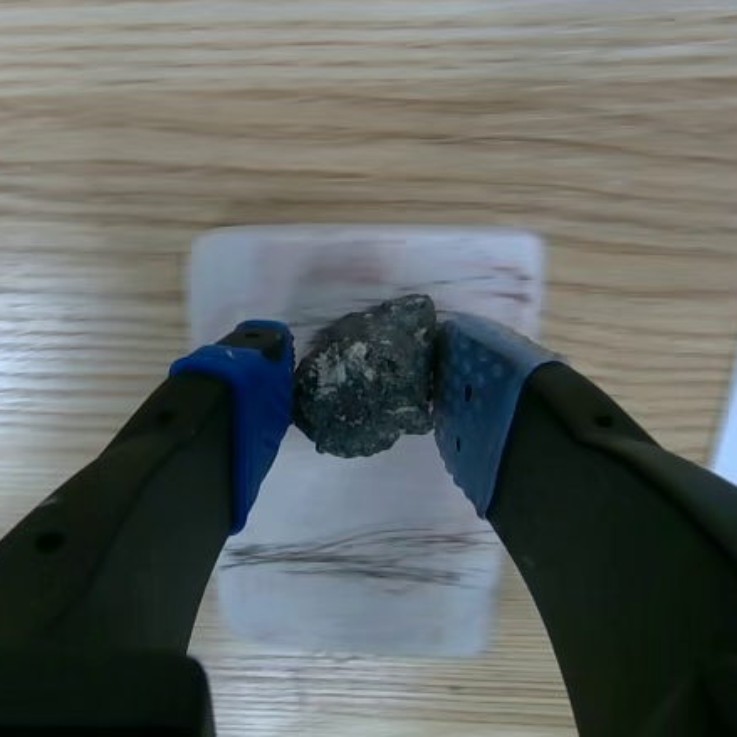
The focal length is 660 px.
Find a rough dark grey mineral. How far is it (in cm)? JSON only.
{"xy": [363, 380], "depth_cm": 13.1}
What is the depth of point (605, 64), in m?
0.111
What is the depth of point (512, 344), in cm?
11.7
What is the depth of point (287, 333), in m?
0.126
